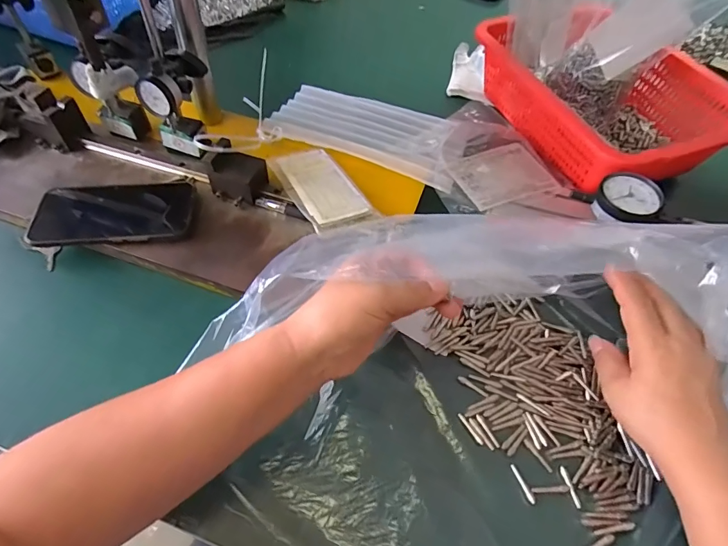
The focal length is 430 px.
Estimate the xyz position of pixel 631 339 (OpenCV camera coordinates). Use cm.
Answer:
(20.5, 5.1, 33.2)

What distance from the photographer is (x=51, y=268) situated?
44.2 cm

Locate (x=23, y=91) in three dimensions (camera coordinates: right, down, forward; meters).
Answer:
(-0.381, -0.203, 0.465)

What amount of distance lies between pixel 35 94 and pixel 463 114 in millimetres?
535

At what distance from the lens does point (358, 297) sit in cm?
28.3

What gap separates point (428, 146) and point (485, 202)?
0.341 feet

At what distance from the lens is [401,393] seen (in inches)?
14.46

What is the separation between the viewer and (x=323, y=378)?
0.298 m

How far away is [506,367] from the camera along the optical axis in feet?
1.270

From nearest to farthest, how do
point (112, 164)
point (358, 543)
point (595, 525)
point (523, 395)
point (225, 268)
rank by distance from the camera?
1. point (358, 543)
2. point (595, 525)
3. point (523, 395)
4. point (225, 268)
5. point (112, 164)

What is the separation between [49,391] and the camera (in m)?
0.455

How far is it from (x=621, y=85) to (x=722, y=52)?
0.313m

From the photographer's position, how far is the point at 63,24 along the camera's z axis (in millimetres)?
346

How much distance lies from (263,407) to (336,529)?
0.102 metres

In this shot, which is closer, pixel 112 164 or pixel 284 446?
pixel 284 446

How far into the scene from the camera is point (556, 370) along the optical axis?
383 millimetres

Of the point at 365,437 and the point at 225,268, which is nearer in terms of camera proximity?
the point at 365,437

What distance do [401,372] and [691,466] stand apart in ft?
0.686

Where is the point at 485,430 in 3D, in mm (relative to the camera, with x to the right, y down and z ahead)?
(100, 130, 355)

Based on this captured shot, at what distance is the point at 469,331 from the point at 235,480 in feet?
0.782

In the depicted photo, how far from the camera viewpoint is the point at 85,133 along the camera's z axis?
508 millimetres

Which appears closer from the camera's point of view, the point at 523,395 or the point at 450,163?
the point at 523,395

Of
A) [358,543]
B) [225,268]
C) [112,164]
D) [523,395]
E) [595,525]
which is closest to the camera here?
[358,543]
